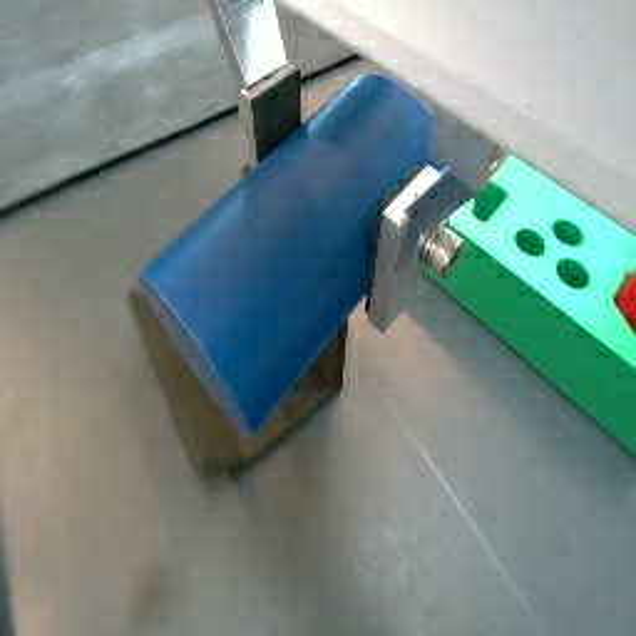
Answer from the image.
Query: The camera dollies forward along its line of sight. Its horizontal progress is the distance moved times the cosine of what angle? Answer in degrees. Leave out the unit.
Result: 53
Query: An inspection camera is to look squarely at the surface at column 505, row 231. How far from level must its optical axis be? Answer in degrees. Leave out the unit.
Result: 90
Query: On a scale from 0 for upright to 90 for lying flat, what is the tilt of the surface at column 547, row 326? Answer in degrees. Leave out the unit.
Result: 1
